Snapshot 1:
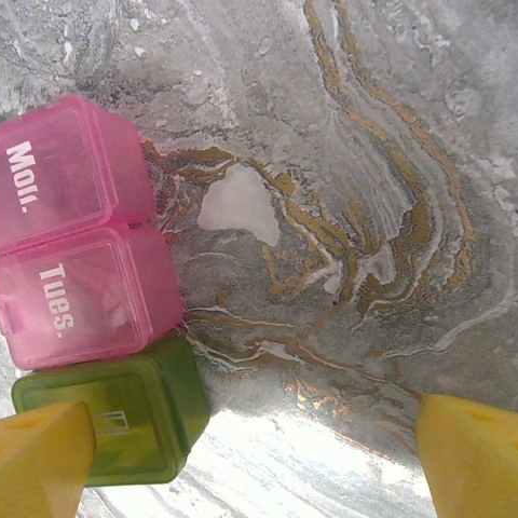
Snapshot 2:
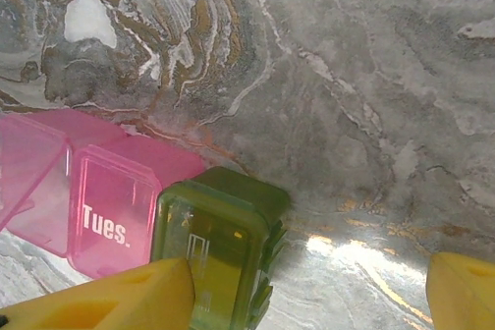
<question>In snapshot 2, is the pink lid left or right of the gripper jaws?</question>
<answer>Left</answer>
